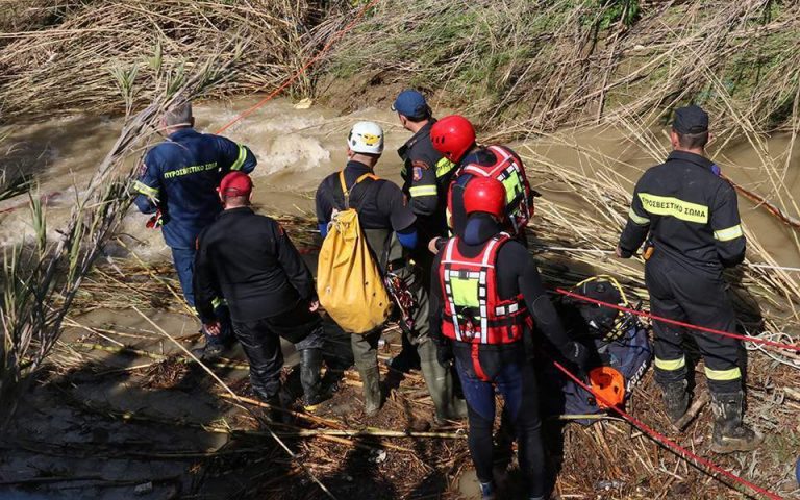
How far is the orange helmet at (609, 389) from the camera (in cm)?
480.9
